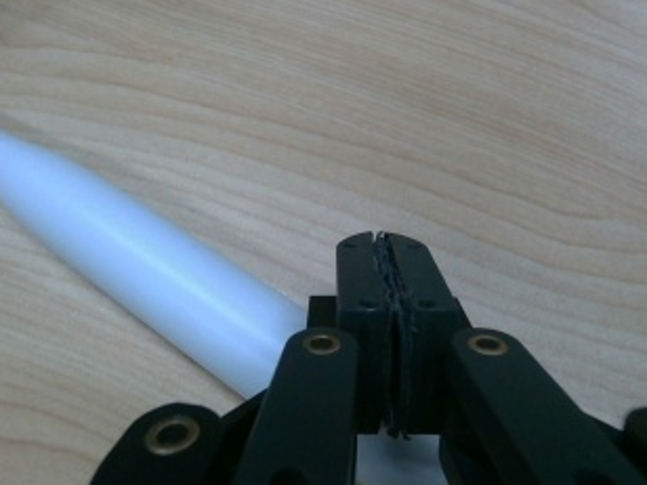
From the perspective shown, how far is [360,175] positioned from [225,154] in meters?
0.045

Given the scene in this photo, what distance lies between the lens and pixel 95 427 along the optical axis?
119 millimetres

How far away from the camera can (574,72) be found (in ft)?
0.526

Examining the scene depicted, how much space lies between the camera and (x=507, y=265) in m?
0.131

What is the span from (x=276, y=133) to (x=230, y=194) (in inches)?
1.06

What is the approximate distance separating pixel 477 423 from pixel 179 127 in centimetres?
13.6

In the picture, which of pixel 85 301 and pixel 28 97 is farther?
pixel 28 97

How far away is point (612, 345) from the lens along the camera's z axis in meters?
0.121

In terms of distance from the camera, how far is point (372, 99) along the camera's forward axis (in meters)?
0.159

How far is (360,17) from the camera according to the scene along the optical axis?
0.176 m

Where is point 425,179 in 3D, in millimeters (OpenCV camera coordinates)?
(33, -20, 145)

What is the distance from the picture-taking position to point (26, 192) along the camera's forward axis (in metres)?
0.137

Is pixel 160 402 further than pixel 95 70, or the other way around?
pixel 95 70

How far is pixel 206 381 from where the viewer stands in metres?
0.122

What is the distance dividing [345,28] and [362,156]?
0.195ft

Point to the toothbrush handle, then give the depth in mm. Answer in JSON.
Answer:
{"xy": [127, 255], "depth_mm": 125}

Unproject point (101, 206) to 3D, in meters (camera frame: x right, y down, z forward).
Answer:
(-0.063, -0.010, 0.132)

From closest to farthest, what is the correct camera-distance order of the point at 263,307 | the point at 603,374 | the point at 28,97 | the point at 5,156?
the point at 263,307
the point at 603,374
the point at 5,156
the point at 28,97
